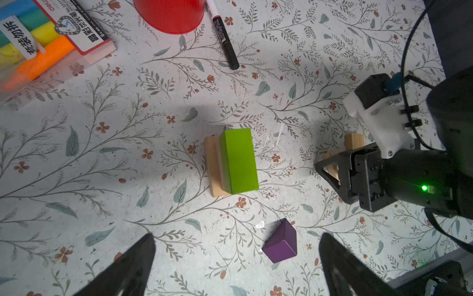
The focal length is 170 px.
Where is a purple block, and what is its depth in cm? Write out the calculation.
Pixel: (279, 248)
Opposite edges: (272, 261), (294, 229)
Size in pixels = √((294 − 272)² + (261 − 229)²) = 39 px
Actual size ≈ 5.6 cm
Depth = focal length × actual size / size in pixels = 170 × 5.6 / 39 = 24.4 cm
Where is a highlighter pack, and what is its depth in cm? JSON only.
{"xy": [53, 40], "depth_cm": 20.1}
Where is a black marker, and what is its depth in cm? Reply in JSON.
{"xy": [219, 30], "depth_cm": 26.9}
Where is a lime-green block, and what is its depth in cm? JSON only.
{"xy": [239, 161], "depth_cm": 16.8}
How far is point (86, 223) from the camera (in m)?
0.20
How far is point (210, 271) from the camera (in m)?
0.23
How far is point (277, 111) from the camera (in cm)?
29.3
